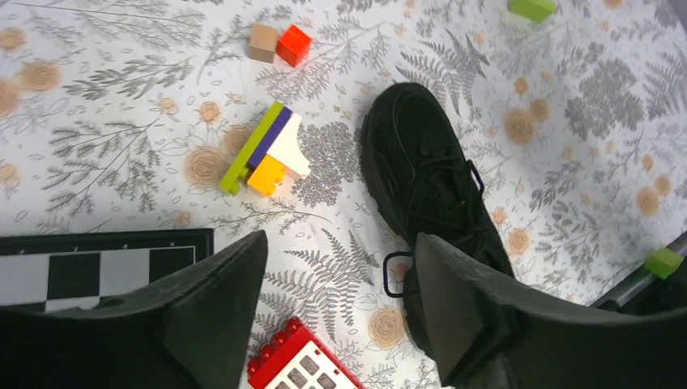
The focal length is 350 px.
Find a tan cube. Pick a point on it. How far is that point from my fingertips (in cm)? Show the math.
Where the fingertips would meet: pixel (340, 242), depth ≈ 14.9 cm
Tan cube: pixel (262, 42), depth ≈ 33.5 cm
Ahead = object depth - fingertip depth = 33.5 - 14.9 = 18.6 cm
Right of the fingertips ≈ -7.7 cm
Down from the fingertips ≈ -16.9 cm
Distance = √(ahead² + right² + down²) = √(18.6² + (-7.7)² + (-16.9)²) = 26.3 cm
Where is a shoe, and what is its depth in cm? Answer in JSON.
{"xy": [429, 178], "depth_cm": 30.3}
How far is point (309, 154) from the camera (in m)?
0.357
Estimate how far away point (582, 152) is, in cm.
45.2
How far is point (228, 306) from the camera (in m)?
0.107
